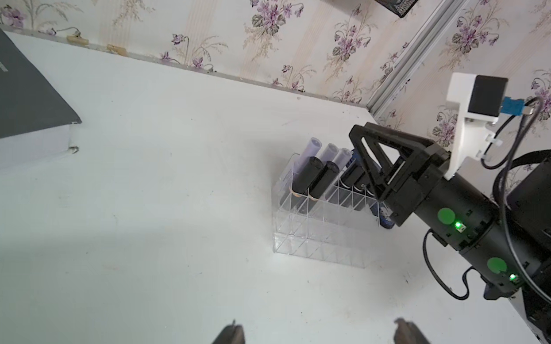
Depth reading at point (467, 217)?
roughly 246 millimetres

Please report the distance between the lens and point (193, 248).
roughly 330 millimetres

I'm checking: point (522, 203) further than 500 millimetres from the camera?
no

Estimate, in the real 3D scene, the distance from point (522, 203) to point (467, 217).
roughly 44 millimetres

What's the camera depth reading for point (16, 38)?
roughly 409 millimetres

